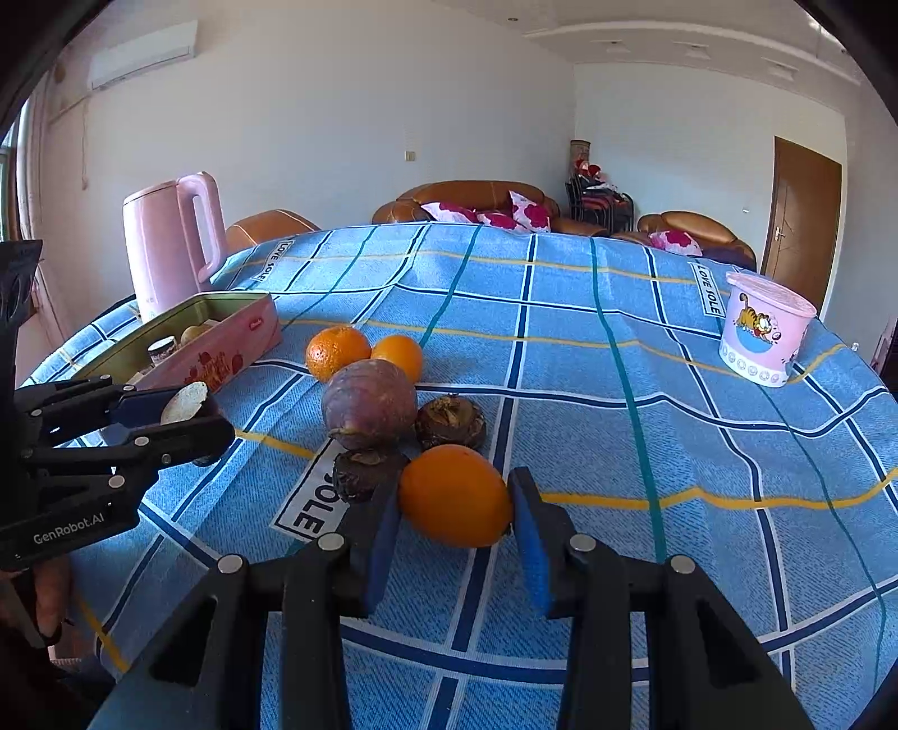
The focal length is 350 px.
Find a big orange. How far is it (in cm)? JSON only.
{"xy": [453, 495], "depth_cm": 10.3}
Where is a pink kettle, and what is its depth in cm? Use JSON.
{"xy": [169, 267], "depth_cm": 35.5}
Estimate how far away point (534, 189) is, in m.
3.04
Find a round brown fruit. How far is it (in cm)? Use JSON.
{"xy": [369, 404], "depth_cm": 15.3}
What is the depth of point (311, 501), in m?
0.15
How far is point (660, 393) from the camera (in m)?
0.20
